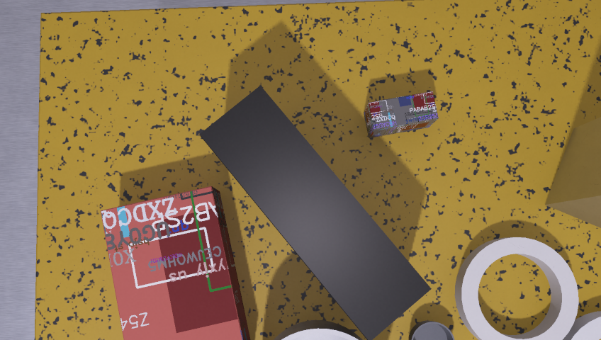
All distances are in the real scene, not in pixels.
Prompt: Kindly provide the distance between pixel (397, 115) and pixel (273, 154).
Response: roughly 14.0 cm

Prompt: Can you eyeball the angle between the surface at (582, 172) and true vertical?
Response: roughly 0°

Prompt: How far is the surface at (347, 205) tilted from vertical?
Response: roughly 90°

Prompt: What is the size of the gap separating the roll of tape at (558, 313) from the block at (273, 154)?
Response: roughly 4.8 cm

